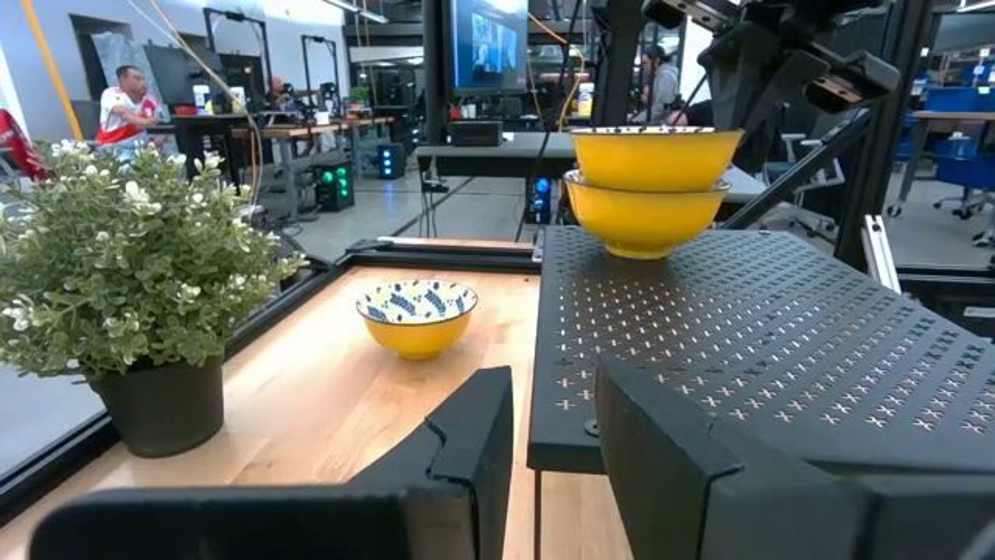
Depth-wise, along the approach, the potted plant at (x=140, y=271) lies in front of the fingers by 7.0 inches.
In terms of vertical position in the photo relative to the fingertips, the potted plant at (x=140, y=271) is further up.
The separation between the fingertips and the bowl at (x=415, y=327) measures 14.5 inches.
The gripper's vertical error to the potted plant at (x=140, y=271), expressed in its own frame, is 1.4 inches down.
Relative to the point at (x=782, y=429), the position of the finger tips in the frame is higher.
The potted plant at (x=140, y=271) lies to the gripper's left.
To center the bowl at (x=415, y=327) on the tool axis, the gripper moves 3.6 inches left and 5.5 inches down.
